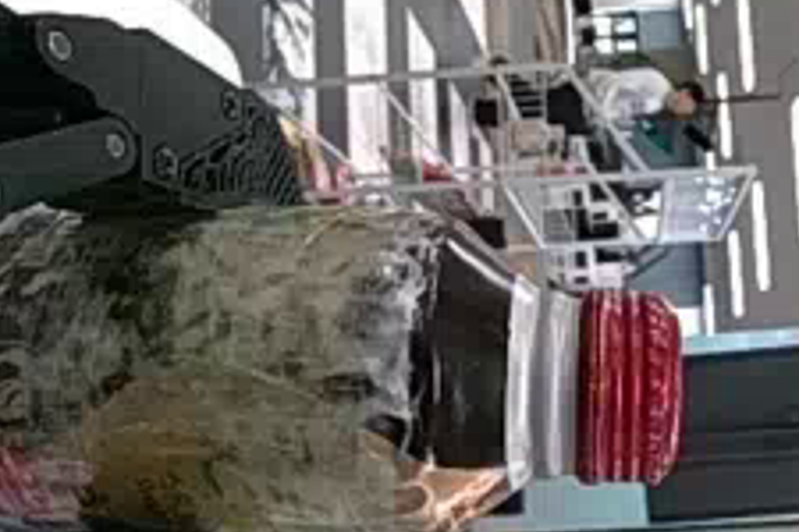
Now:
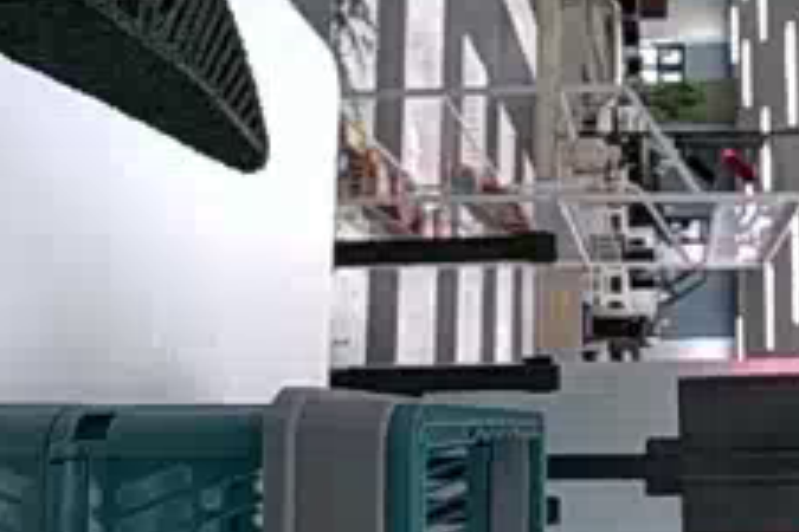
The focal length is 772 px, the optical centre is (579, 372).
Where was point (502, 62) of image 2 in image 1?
[449, 41]
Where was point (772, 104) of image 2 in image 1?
[728, 69]
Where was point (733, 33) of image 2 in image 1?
out of view
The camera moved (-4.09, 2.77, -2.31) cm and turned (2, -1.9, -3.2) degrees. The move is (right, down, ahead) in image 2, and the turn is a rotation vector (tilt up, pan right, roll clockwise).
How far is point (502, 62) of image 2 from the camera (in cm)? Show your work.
Same point in image 1: (449, 41)
Lens distortion: small
Corrected for the turn = (449, 41) rotated by (-2, 1.9, 3.2) degrees = (494, 68)
Disparity in x = 494 − 502 = -8 px, too small to triangulate
Estimated depth ≈ 535.1 cm
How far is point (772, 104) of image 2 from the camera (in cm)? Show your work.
Same point in image 1: (728, 69)
Lens distortion: small
Corrected for the turn = (728, 69) rotated by (-2, 1.9, 3.2) degrees = (769, 107)
Disparity in x = 769 − 772 = -3 px, too small to triangulate
Estimated depth ≈ 597.5 cm
